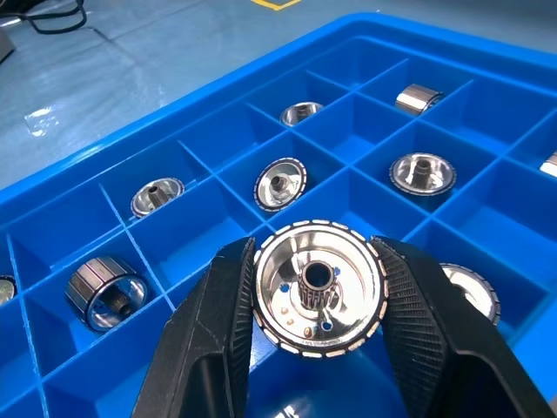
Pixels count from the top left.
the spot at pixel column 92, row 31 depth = 53 cm
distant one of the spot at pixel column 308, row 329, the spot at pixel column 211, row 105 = The spot at pixel column 211, row 105
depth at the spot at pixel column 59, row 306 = 17 cm
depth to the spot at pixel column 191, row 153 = 21 cm
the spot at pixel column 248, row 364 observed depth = 8 cm
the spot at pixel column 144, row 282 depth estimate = 17 cm
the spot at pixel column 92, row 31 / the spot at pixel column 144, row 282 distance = 52 cm
